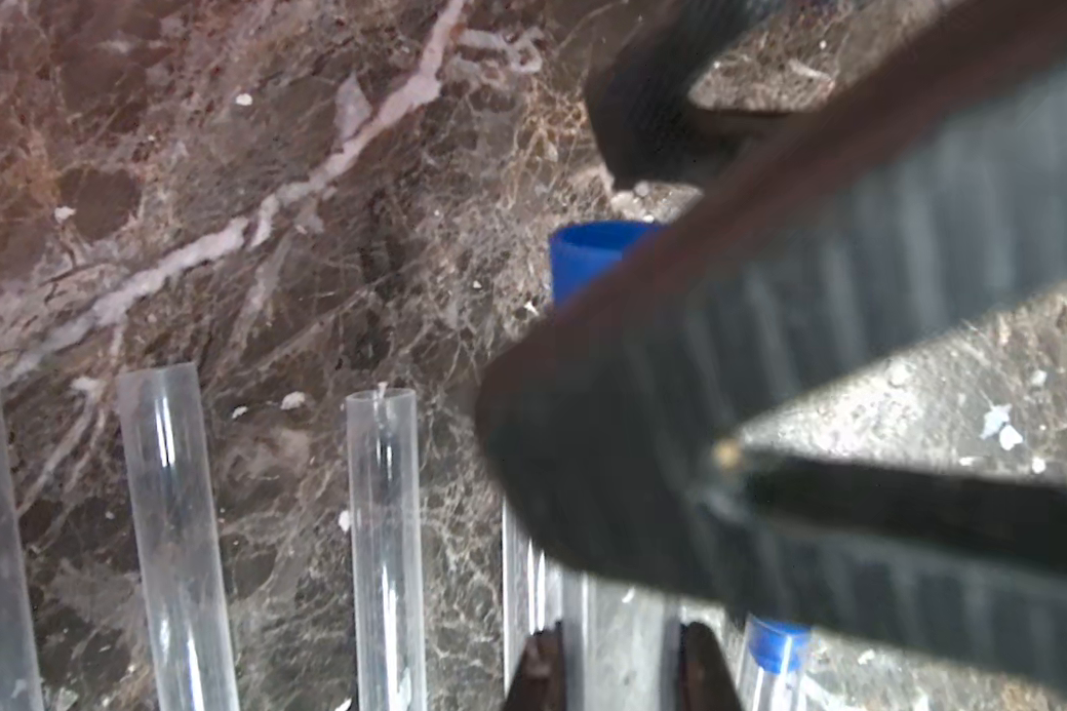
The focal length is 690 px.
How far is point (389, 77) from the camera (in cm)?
16.5
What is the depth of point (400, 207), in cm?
16.5
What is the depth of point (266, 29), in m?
0.162
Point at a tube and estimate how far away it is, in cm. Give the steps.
Location: (160, 406)
Endpoints: (149, 641), (228, 630)
Size in the image = √((228 − 149)² + (641 − 630)²) = 80 px
Physical size ≈ 1.8 cm
Distance = focal length × physical size ÷ size in the image = 690 × 1.8 ÷ 80 = 15.5 cm
